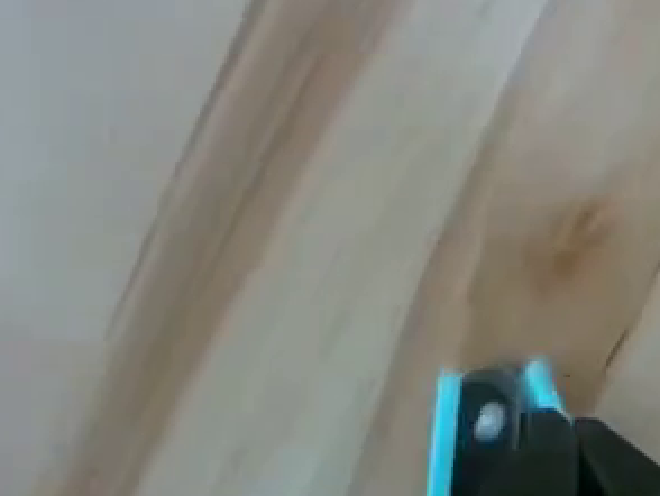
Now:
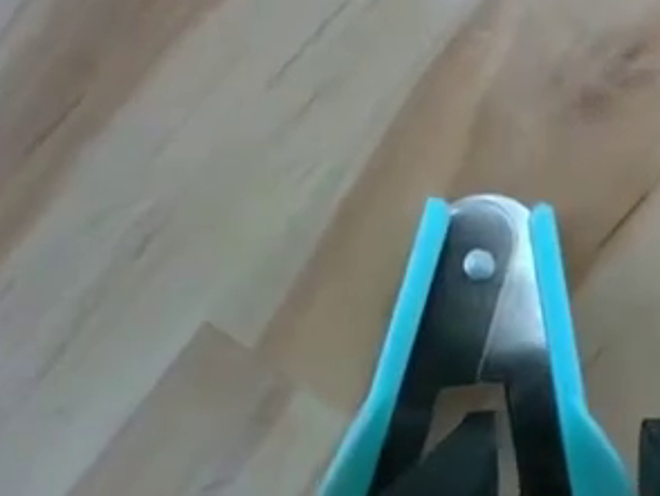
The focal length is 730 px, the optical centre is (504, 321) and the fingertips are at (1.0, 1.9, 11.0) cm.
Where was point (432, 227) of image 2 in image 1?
[452, 401]
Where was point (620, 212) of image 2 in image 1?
[611, 343]
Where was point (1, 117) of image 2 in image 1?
[116, 396]
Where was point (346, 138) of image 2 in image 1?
[372, 342]
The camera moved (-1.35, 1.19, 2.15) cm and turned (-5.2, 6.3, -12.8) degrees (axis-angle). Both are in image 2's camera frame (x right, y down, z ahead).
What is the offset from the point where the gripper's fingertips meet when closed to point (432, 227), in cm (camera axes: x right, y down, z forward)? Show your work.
Match in image 1: (452, 401)
Lens distortion: small
Corrected for the turn = (452, 401) rotated by (5.2, -6.3, 12.8) degrees = (362, 313)
Parallax in y = 313 - 227 = 86 px
Pixels from centre = 313 - 321 = -8 px
Depth = (focal length × move down - pixels from centre × move ahead) / parallax = (730 × 1.19 - (-8) × 2.15) / 86 = (868.7 - (-17.2)) / 86 = 885.9 / 86 = 10.3 cm
Right of the camera = (x - centre x) × depth / focal length = (432 - 504) × 10.3 / 730 = -1.0 cm
Down from the camera = (y - centre y) × depth / focal length = (227 - 321) × 10.3 / 730 = -1.3 cm
Offset = (right, down, depth) - fingertips = (-1.0, -1.3, 10.3) - (1.0, 1.9, 11.0) = (-2.0, -3.2, -0.7) cm
Is that point where the fingertips would close? no
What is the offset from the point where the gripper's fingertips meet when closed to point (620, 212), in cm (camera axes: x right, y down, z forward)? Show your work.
Match in image 1: (611, 343)
Lens distortion: small
Corrected for the turn = (611, 343) rotated by (5.2, -6.3, 12.8) degrees = (531, 291)
Parallax in x = 531 - 620 = -89 px
Pixels from centre = 531 - 504 = 27 px
Depth = (focal length × move right - pixels from centre × move ahead) / parallax = (730 × (-1.35) - 27 × 2.15) / (-89) = (-985.5 - 58.05) / (-89) = -1043.55 / (-89) = 11.7 cm
Right of the camera = (x - centre x) × depth / focal length = (620 - 504) × 11.7 / 730 = 1.9 cm
Down from the camera = (y - centre y) × depth / focal length = (212 - 321) × 11.7 / 730 = -1.7 cm
Offset = (right, down, depth) - fingertips = (1.9, -1.7, 11.7) - (1.0, 1.9, 11.0) = (0.9, -3.6, 0.7) cm
Is that point where the fingertips would close? no
